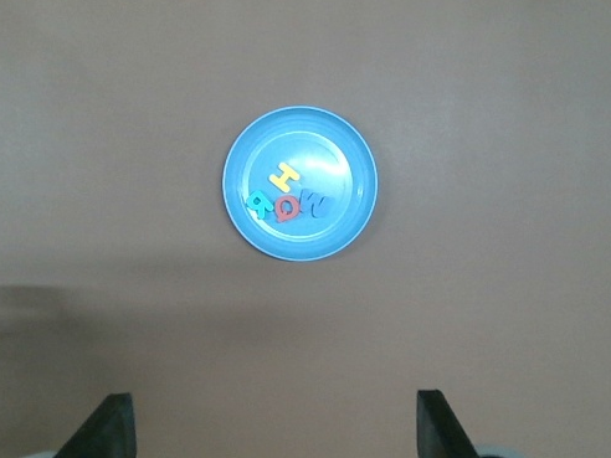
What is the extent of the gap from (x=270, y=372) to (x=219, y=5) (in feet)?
1.615

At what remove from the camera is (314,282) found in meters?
0.647

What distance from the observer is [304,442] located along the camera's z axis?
662mm

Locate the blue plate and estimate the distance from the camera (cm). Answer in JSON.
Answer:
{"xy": [343, 147], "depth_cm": 62.3}

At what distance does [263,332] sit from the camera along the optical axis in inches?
25.67

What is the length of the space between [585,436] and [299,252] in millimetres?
473

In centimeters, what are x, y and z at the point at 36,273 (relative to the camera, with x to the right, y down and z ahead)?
(-36.3, 6.0, 64.7)

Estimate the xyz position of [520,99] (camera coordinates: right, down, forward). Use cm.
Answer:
(28.4, -17.0, 62.7)

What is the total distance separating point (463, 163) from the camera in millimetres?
634

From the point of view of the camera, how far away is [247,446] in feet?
2.175

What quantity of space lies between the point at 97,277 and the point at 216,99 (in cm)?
28.7

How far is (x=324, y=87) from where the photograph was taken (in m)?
0.627

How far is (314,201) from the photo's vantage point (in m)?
0.631

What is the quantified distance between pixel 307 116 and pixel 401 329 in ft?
1.019

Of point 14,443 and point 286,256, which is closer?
point 286,256

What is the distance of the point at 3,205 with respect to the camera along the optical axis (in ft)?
2.100
